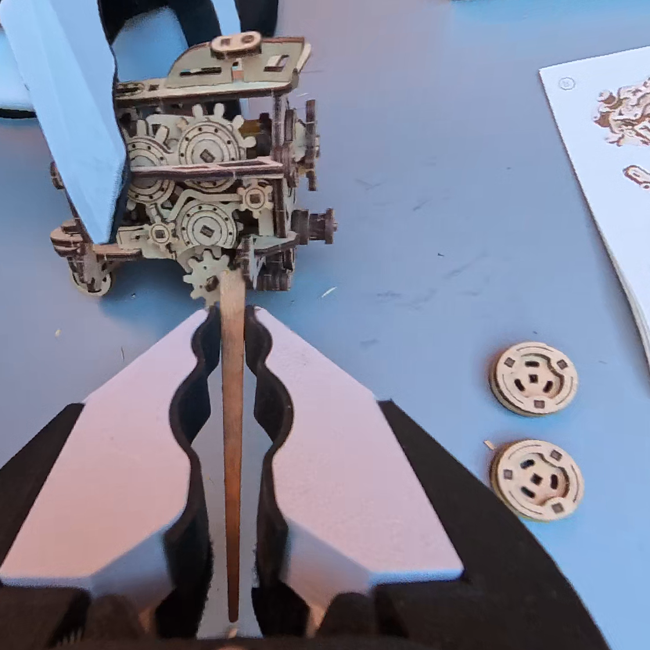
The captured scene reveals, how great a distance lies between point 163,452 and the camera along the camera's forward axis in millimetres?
78

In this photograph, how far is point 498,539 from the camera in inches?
2.86

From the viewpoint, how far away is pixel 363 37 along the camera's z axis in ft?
0.818

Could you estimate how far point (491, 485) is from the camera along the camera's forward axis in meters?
0.176

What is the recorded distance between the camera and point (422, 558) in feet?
0.223

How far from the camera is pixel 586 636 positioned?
0.203 feet

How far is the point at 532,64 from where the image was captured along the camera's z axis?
0.788 ft

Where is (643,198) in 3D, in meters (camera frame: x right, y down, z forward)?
(0.120, -0.048, 0.213)

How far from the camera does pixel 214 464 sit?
0.177 m

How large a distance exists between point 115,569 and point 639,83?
27.2 centimetres

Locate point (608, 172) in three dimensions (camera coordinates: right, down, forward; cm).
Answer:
(11.1, -6.0, 21.9)

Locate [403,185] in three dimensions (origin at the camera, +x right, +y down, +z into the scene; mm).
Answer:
(31, -60, 220)

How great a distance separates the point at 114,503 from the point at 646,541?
0.577 ft

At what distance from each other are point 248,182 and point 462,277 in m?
0.103

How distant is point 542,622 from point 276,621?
0.412ft

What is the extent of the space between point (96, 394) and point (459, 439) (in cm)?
13.5

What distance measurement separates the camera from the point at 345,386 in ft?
0.332
